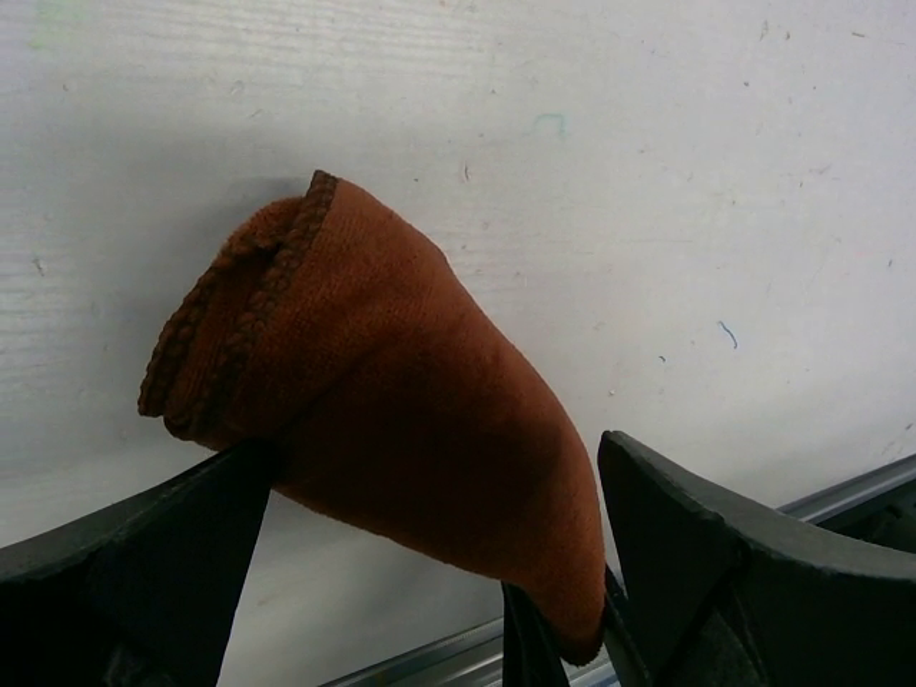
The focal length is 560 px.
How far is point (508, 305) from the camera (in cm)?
21.1
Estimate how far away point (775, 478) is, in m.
0.355
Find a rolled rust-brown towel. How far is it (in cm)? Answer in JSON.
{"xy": [388, 431], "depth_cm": 13.0}
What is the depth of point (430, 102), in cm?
17.1
